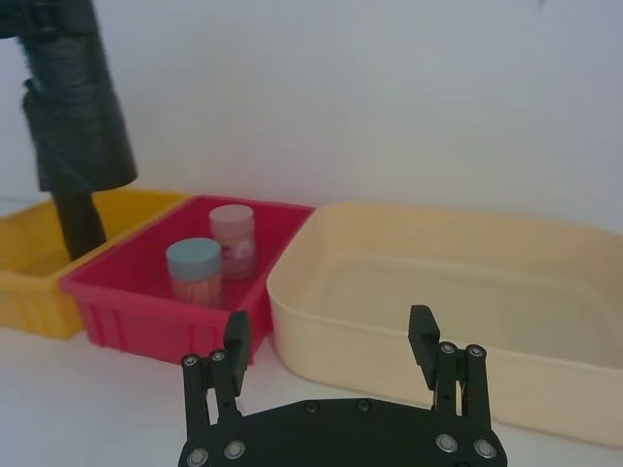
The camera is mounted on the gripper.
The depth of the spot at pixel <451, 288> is 44.6 cm.
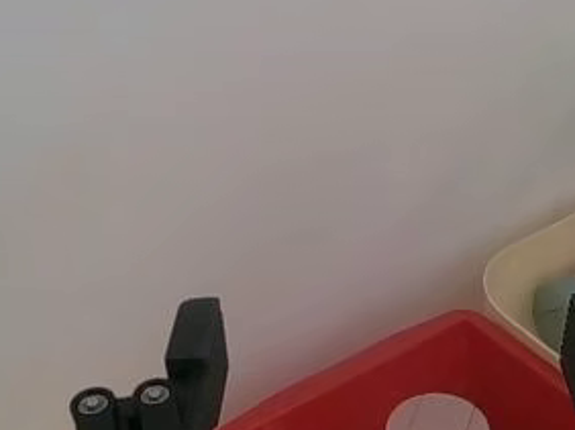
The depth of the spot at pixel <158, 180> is 37.8 cm.
